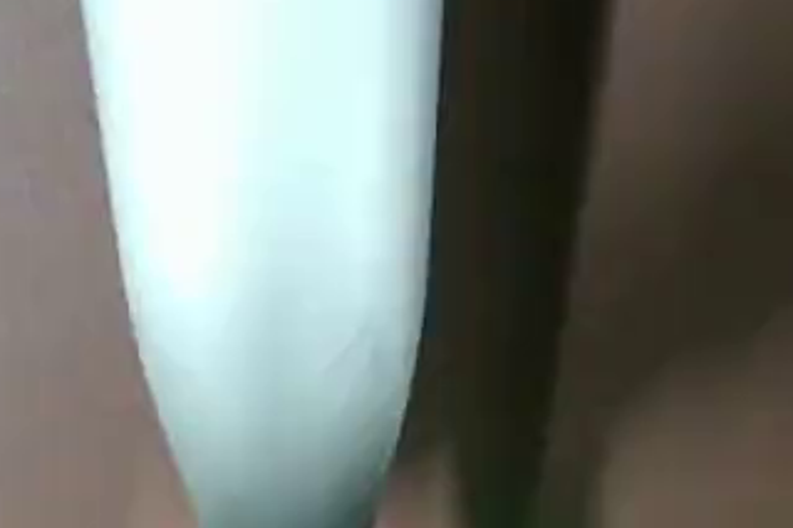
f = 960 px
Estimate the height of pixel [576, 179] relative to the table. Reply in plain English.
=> It's 0 mm up.
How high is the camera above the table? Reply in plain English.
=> The camera is at 162 mm.
